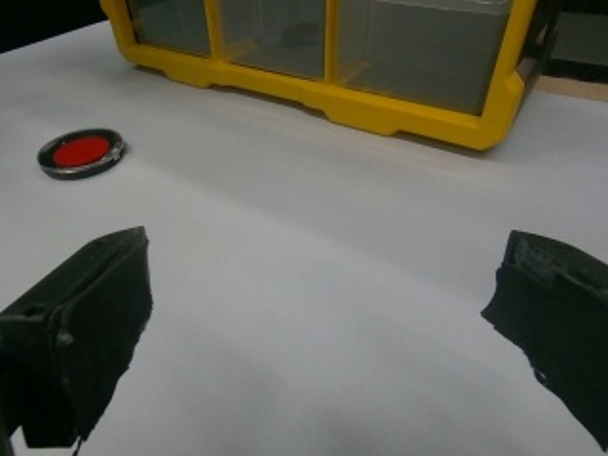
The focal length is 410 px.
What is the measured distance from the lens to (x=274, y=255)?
222 mm

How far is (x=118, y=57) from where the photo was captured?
0.472m

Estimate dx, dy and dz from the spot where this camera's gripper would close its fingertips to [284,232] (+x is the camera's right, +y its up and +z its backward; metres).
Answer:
(-0.014, 0.004, -0.124)

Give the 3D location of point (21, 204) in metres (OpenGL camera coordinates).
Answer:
(-0.186, 0.016, -0.261)

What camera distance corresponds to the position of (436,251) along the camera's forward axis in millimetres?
223

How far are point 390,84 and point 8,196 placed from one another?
0.912 feet

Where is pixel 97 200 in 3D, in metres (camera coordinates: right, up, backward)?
(-0.135, 0.018, -0.262)

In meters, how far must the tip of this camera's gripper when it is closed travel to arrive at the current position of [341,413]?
0.079

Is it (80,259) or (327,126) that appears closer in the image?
(80,259)

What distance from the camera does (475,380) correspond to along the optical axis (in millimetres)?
168

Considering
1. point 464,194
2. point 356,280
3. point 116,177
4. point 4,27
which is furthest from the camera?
point 4,27

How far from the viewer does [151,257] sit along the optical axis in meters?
0.221

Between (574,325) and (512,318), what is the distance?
1.6 centimetres

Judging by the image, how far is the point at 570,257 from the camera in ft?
0.260

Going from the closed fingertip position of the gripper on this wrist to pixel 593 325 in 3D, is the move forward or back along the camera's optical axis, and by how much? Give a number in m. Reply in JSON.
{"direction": "back", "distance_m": 0.042}

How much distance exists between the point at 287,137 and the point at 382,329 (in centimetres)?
18.1

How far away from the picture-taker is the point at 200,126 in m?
0.336

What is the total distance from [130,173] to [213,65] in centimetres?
15.0

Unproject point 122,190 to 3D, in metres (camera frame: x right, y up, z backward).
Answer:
(-0.122, 0.025, -0.270)

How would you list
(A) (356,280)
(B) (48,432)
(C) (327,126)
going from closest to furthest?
1. (B) (48,432)
2. (A) (356,280)
3. (C) (327,126)

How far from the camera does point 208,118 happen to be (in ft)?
1.140

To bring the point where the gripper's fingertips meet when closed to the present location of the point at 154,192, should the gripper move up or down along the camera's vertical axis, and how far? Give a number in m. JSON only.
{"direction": "up", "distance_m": 0.030}

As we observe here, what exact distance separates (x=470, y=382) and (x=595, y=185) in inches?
6.87

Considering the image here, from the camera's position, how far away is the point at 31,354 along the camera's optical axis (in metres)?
0.058

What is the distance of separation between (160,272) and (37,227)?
96mm

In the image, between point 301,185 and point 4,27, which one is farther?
point 4,27
